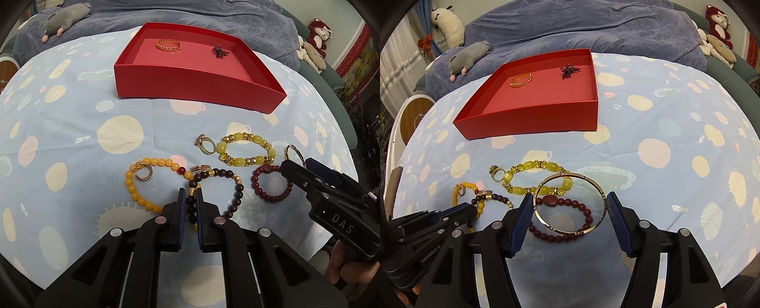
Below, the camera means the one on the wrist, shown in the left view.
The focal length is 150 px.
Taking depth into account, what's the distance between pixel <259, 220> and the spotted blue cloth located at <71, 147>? The vector from pixel <259, 220> to the spotted blue cloth located at <71, 147> has a length of 222 mm.
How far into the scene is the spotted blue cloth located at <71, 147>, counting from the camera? In this image, the depth of the spotted blue cloth located at <71, 147> is roughly 123 mm.
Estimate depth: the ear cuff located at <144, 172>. The ear cuff located at <144, 172> is at a depth of 133 mm.
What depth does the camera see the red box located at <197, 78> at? The camera is separated from the red box located at <197, 78> by 152 mm.
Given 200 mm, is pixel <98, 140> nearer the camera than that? Yes
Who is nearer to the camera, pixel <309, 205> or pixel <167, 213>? Looking at pixel <309, 205> and pixel <167, 213>, the camera sits closer to pixel <167, 213>.
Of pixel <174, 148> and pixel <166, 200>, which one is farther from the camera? Of pixel <166, 200> and pixel <174, 148>, the one with the larger depth is pixel <174, 148>.
